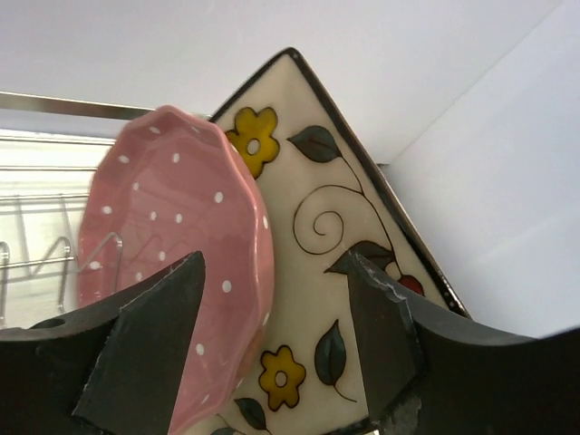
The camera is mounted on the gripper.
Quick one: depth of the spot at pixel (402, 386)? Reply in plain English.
Roughly 0.081 m from the viewpoint.
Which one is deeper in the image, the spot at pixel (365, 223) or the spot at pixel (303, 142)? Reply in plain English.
My answer is the spot at pixel (303, 142).
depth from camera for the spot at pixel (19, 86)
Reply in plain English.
I'd estimate 0.313 m.
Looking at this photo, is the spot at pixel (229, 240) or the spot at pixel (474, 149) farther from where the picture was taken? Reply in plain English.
The spot at pixel (474, 149) lies farther out.
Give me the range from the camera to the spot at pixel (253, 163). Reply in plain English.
Roughly 0.233 m.
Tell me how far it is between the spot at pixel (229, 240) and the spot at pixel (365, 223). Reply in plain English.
Just about 0.071 m.
